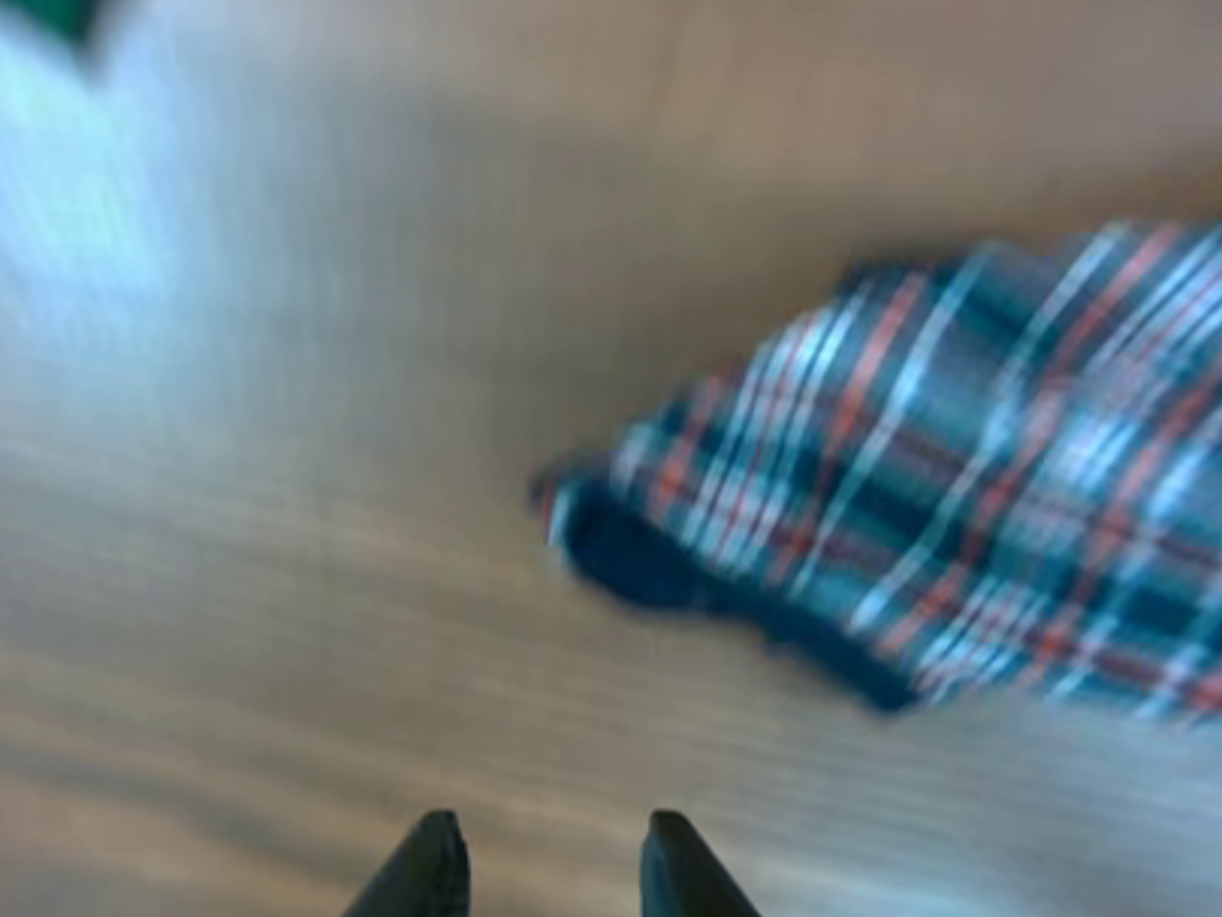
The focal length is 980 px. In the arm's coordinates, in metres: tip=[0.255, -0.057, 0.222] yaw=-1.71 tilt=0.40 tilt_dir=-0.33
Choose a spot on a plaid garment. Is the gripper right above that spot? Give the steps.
Plaid garment: pixel (1114, 469)
Where the gripper would land: (503, 569)
Gap right in the picture ~ 0.203 m
Gap up in the picture ~ 0.036 m
Picture right, in the arm's axes = (cos(yaw), sin(yaw)) = (cos(-1.71), sin(-1.71)) = (-0.139, -0.990)
Picture up, in the arm's axes = (-sin(yaw), cos(yaw)) = (0.990, -0.139)
Move = gap right * picture right + gap up * picture up = 0.203 * (-0.139, -0.990) + 0.036 * (0.990, -0.139) = (0.007, -0.206) m
Goal = tip + move = (0.255, -0.057) + (0.007, -0.206) = (0.262, -0.263) m
Distance to move = sqrt(0.007**2 + (-0.206)**2) = 0.206 m
Lined up (within 0.02 m)? 0.206 >= 0.02, so no
